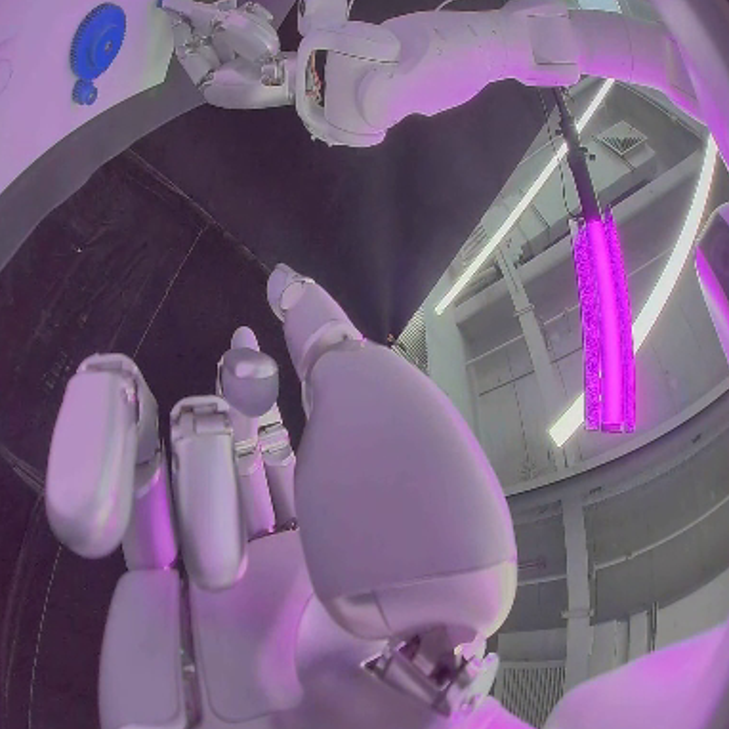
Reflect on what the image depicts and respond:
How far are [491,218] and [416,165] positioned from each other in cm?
277.7

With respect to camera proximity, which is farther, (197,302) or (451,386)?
(451,386)

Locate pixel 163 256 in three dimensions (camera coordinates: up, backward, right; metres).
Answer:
(0.276, -0.603, -0.604)

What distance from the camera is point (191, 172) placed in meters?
0.61

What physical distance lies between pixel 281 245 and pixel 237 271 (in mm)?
187

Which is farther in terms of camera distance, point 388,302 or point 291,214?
point 388,302

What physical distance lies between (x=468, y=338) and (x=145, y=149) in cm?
320.3

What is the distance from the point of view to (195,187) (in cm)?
64.6

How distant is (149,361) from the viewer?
549 mm

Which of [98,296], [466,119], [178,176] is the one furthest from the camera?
[466,119]

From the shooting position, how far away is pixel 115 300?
47.3cm

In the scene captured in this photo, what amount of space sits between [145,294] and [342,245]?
2.384ft

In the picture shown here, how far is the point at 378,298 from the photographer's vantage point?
1239 millimetres

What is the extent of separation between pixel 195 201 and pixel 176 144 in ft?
0.57

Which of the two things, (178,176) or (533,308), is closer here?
(178,176)

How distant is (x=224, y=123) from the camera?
55.9 cm

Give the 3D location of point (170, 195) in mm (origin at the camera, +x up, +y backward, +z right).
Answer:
(460, -617, -614)

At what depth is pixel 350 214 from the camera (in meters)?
0.91

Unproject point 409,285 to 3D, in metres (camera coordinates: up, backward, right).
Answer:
(0.308, -1.243, 0.224)

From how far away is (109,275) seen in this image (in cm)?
45.9

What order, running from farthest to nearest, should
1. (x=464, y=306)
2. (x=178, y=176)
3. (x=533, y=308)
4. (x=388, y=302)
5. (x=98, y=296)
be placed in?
(x=464, y=306) → (x=533, y=308) → (x=388, y=302) → (x=178, y=176) → (x=98, y=296)

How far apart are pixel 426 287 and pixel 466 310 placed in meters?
1.98

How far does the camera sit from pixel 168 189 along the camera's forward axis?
0.61m
